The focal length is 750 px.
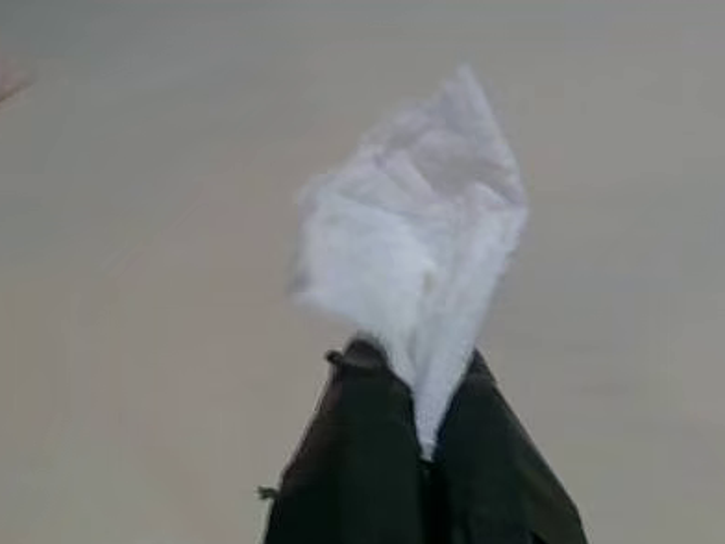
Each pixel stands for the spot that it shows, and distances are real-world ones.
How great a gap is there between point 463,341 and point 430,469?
1.8cm

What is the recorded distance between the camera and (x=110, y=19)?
0.80 meters

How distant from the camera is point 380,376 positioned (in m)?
0.08

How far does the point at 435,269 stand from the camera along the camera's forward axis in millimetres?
99

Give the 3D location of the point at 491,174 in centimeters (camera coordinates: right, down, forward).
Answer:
(1.9, -1.4, 11.2)

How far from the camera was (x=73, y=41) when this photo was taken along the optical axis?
76.8 centimetres

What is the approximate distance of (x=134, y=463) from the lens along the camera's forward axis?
0.32 m

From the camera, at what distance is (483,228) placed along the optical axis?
0.10 meters

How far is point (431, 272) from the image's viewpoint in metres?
0.10

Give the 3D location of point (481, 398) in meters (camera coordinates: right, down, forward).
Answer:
(0.013, 0.013, 0.080)

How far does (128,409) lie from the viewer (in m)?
0.34

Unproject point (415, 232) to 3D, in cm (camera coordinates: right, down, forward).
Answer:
(0.7, -0.6, 10.8)

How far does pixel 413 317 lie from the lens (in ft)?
0.30
